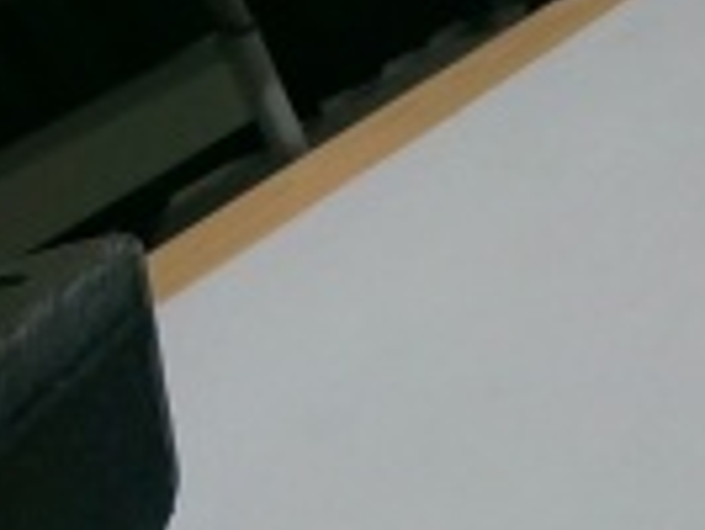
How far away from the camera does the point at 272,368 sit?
42.2 centimetres

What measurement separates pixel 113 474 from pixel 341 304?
13.85 inches

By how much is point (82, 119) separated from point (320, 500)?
1.650 metres

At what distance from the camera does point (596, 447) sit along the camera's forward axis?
0.317 metres

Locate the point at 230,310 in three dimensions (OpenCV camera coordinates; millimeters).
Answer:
(-44, 18, 471)

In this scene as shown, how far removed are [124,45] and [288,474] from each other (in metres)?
1.973

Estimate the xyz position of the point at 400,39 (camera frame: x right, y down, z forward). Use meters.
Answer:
(0.122, -0.510, 2.693)

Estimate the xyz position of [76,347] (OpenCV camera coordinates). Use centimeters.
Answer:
(-1.9, 0.6, 8.9)

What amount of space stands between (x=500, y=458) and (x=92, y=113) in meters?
1.679

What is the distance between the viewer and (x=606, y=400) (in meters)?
0.334

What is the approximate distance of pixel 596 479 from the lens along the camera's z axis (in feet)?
1.001

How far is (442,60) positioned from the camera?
2.664 metres

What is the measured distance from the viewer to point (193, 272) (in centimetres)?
55.9

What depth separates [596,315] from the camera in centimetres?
37.6

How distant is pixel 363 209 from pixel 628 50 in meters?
0.165

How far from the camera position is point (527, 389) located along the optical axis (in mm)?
353

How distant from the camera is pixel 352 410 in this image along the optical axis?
37.9 centimetres
